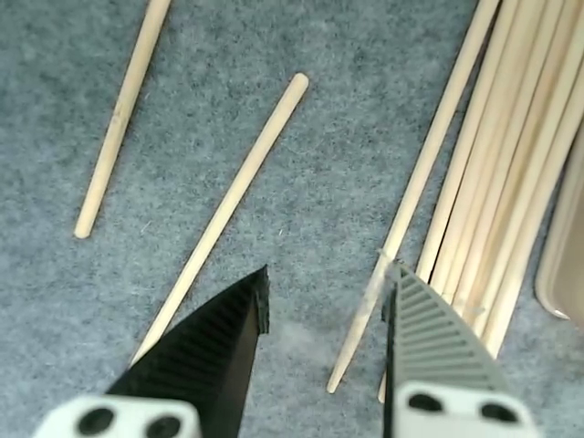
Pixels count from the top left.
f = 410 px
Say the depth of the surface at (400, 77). About 5.7 inches.
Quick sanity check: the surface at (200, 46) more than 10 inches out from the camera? Nope.
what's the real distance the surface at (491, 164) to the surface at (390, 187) About 1.5 inches.
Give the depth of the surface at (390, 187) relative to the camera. About 6.2 inches.
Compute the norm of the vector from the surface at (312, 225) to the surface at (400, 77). About 2.5 inches.
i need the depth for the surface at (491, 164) About 6.0 inches.
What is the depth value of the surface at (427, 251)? About 6.5 inches.
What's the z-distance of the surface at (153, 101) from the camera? About 6.0 inches.
